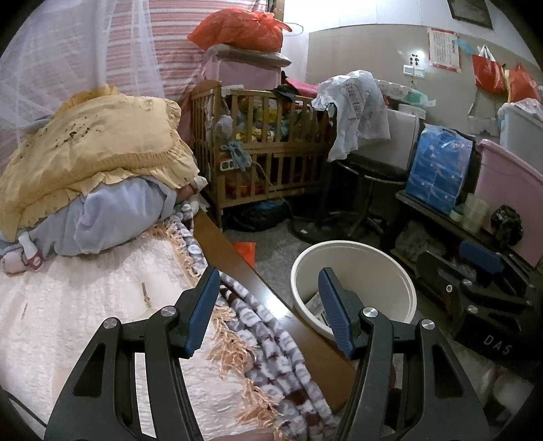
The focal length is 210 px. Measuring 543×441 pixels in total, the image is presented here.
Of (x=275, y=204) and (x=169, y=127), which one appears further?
(x=275, y=204)

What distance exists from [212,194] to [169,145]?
2.403ft

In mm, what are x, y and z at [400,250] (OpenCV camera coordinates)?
(697, 152, 944)

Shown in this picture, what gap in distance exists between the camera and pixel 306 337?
0.868ft

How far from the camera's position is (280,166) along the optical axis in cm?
120.6

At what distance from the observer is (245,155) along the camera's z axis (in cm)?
101.6

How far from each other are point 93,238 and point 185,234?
0.212m

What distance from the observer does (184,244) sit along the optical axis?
408mm

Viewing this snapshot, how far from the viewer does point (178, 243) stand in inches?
15.91

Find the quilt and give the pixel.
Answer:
(84,305)

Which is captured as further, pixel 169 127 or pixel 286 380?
pixel 169 127

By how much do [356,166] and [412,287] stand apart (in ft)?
2.845

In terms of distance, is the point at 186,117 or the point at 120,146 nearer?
the point at 120,146

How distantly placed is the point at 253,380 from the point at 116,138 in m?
0.535

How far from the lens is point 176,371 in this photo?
0.051m

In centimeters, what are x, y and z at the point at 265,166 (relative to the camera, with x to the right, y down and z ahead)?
(-2.0, -31.1, 115.4)

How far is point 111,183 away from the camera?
1.120 ft

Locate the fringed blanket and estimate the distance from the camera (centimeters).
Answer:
[258,342], 24.3 centimeters

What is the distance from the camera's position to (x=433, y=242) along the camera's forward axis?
794mm
